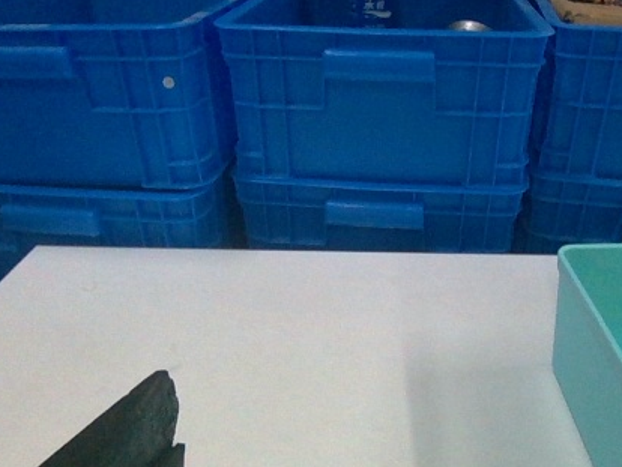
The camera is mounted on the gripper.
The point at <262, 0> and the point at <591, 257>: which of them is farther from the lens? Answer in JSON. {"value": "point at <262, 0>"}
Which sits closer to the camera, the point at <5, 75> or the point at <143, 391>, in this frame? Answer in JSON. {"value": "point at <143, 391>"}
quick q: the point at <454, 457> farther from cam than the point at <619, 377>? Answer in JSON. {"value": true}
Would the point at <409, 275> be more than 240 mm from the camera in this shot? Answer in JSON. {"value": true}
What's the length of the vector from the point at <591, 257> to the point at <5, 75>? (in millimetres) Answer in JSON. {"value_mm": 527}
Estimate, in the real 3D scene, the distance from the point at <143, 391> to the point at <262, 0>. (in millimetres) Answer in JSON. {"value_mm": 680}
